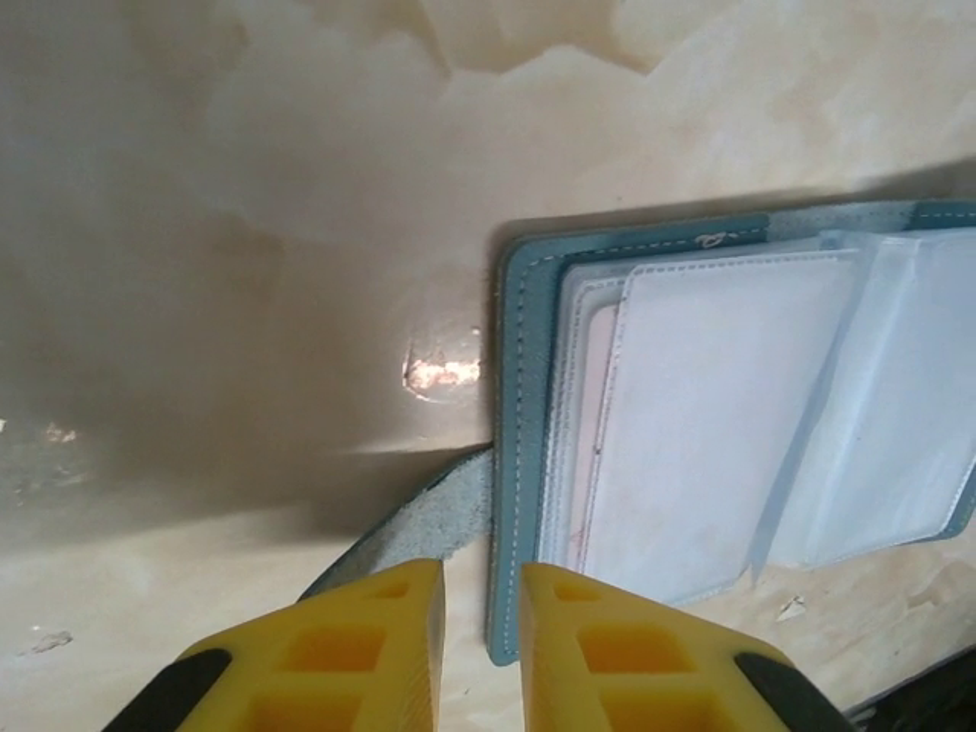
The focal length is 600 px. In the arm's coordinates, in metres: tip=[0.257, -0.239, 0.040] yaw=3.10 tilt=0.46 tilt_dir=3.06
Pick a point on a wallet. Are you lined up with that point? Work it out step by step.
Wallet: at (526, 459)
Spot straight below the gripper: (422, 495)
Gap right in the image ≈ 0.021 m
Gap up in the image ≈ 0.004 m
Image right, in the arm's axes = (cos(yaw), sin(yaw)) = (cos(3.10), sin(3.10)) = (-0.999, 0.042)
Image up, in the arm's axes = (-sin(yaw), cos(yaw)) = (-0.042, -0.999)
Move = gap right × image right + gap up × image up = 0.021 × (-0.999, 0.042) + 0.004 × (-0.042, -0.999) = (-0.021, -0.003) m
Target = tip + move = (0.257, -0.239) + (-0.021, -0.003) = (0.236, -0.242) m
Length of the move = √((-0.021)² + (-0.003)²) = 0.021 m
Lined up (within 0.02 m)? 0.021 ≥ 0.02, so no
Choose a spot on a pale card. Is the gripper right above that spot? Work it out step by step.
Pale card: at (590, 424)
Spot straight below the gripper: (422, 495)
Gap right in the image ≈ 0.032 m
Gap up in the image ≈ 0.011 m
Image right, in the arm's axes = (cos(yaw), sin(yaw)) = (cos(3.10), sin(3.10)) = (-0.999, 0.042)
Image up, in the arm's axes = (-sin(yaw), cos(yaw)) = (-0.042, -0.999)
Move = gap right × image right + gap up × image up = 0.032 × (-0.999, 0.042) + 0.011 × (-0.042, -0.999) = (-0.032, -0.010) m
Target = tip + move = (0.257, -0.239) + (-0.032, -0.010) = (0.225, -0.249) m
Length of the move = √((-0.032)² + (-0.010)²) = 0.034 m
Lined up (within 0.02 m)? 0.034 ≥ 0.02, so no
